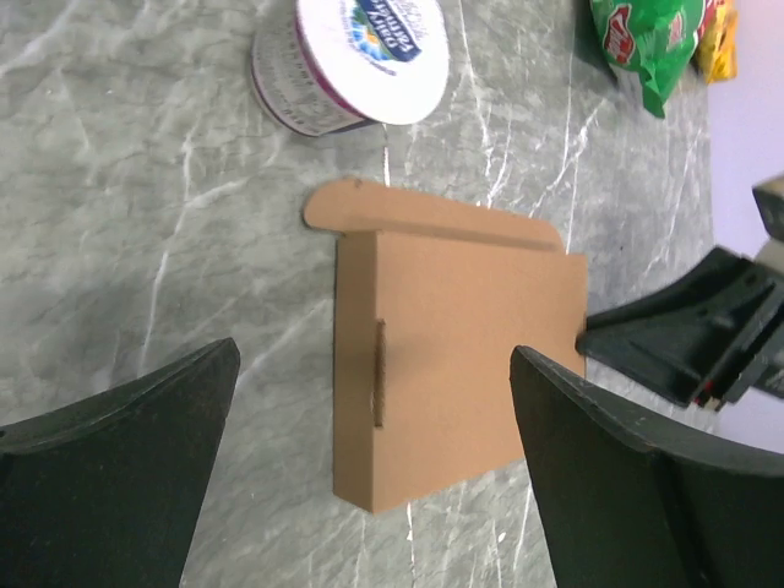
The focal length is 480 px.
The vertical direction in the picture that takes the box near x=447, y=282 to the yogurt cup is up.
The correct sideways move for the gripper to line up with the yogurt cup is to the left.
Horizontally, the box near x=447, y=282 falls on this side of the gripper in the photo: right
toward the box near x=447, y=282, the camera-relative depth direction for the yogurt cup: farther
